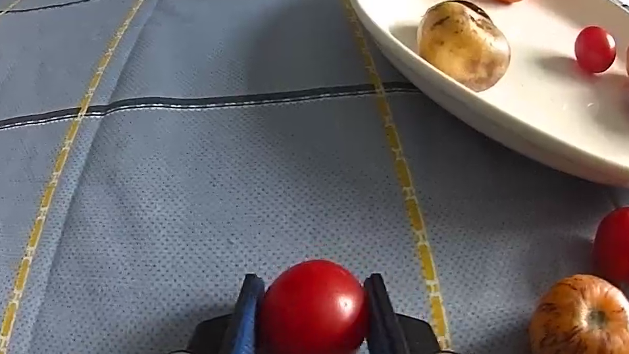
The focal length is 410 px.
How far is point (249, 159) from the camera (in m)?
0.169
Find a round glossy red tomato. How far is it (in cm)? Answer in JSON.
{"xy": [312, 310], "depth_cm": 10.0}
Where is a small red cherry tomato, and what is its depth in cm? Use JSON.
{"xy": [593, 46], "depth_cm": 19.7}
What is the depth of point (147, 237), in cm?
14.4
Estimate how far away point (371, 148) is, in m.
0.174
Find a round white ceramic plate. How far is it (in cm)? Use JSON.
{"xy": [572, 120], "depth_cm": 18.0}
